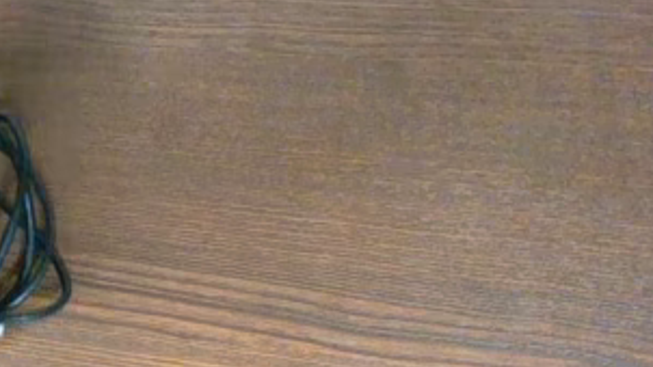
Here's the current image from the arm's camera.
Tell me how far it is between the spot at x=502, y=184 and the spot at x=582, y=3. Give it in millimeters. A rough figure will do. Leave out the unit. 117
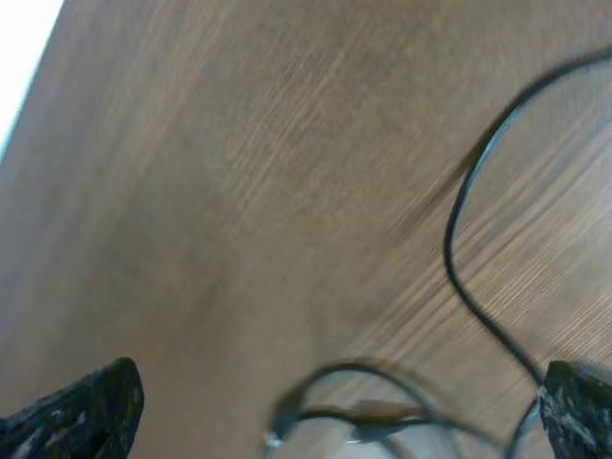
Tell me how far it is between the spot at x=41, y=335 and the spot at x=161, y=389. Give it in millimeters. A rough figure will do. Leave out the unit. 155
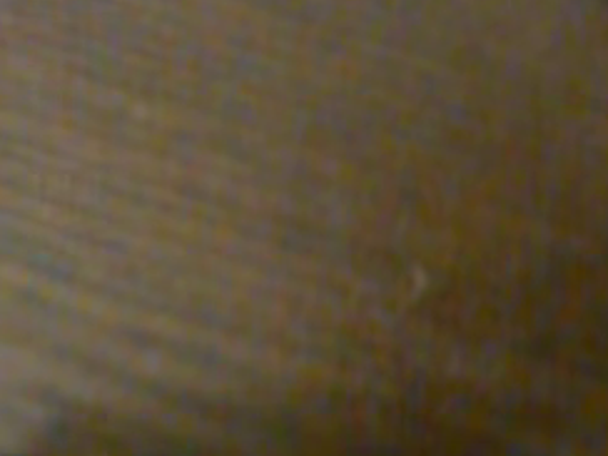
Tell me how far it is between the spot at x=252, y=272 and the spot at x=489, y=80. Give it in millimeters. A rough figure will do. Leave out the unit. 40
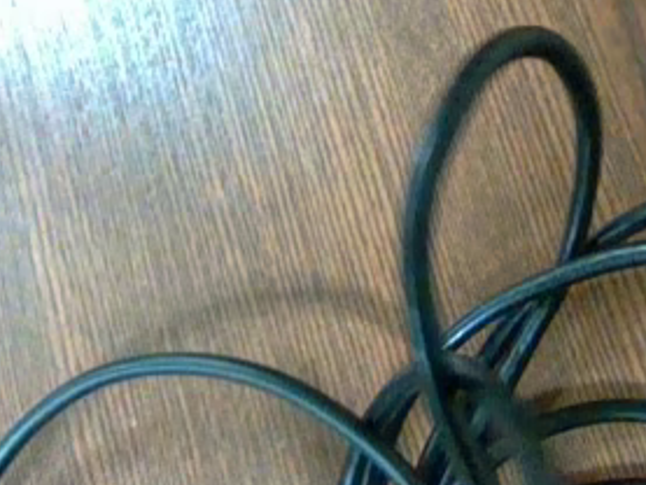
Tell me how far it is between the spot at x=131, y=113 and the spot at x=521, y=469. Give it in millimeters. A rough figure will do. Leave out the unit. 149
